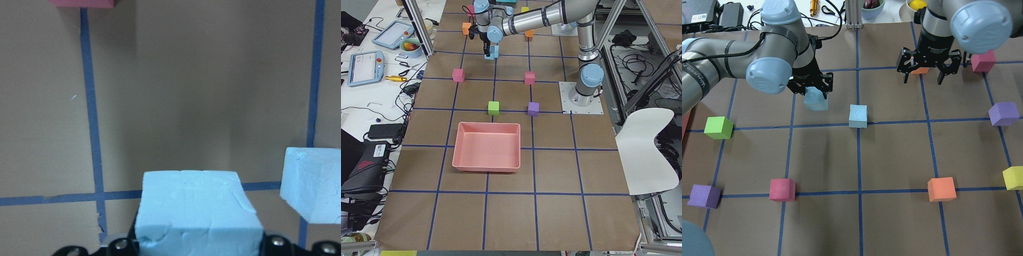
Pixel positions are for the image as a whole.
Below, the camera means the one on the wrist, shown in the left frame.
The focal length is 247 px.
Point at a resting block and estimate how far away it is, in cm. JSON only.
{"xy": [314, 184], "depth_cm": 23.0}
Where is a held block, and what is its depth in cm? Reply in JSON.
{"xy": [197, 205], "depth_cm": 12.7}
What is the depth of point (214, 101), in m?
0.269
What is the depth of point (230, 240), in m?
0.111
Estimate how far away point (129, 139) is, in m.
0.275
